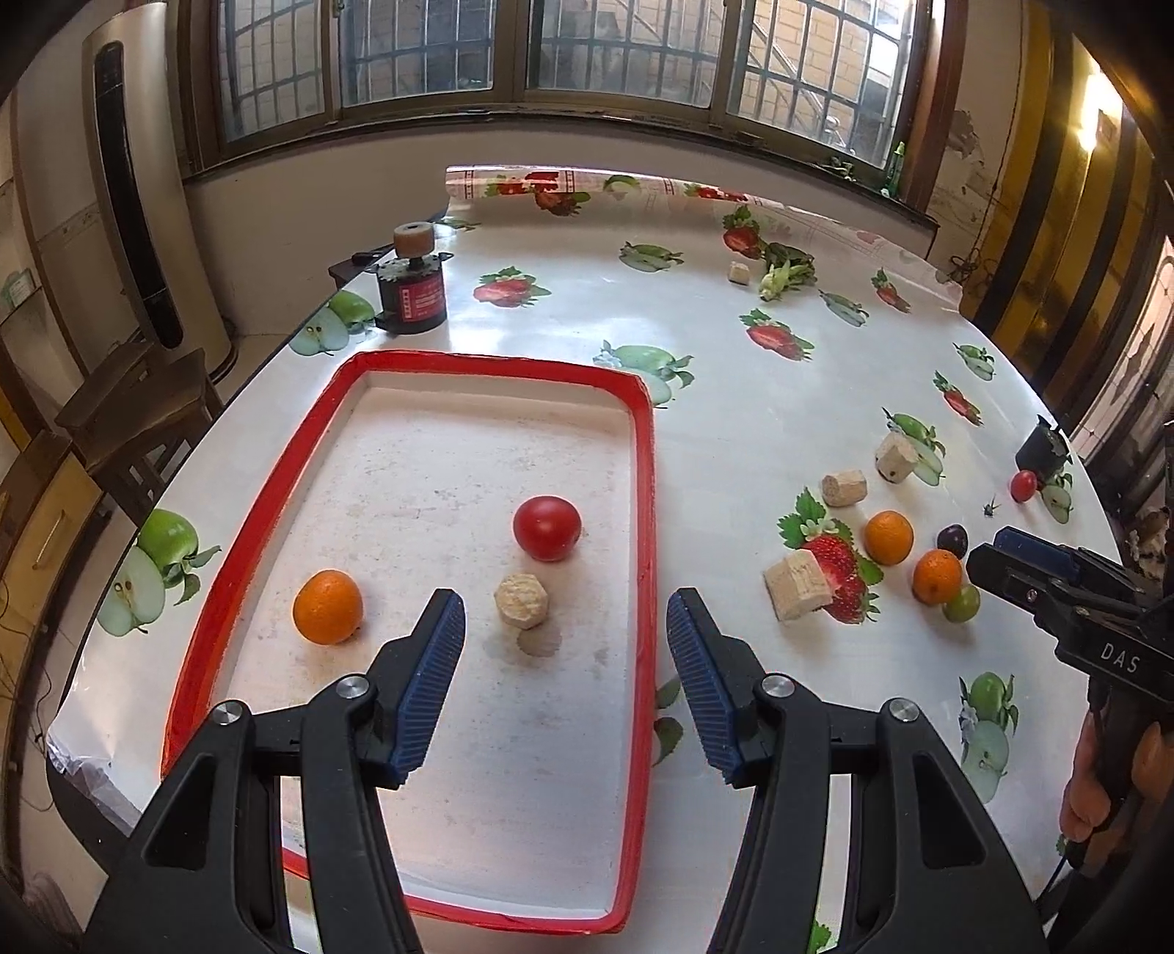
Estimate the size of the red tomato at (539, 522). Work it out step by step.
True size ≈ 3.1 cm
Opposite edges: (519, 508), (574, 545)
Size in pixels = √((574 - 519)² + (545 - 508)²) = 66 px
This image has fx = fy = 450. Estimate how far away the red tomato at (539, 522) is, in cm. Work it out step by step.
Distance from the camera = focal length × true size / size in pixels = 450 × 3.1 / 66 = 21.1 cm
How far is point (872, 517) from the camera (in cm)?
23.8
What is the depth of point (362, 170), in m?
1.119
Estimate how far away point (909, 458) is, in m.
0.261
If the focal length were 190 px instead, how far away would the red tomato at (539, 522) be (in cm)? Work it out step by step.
Distance from the camera = focal length × true size / size in pixels = 190 × 3.1 / 66 = 8.9 cm
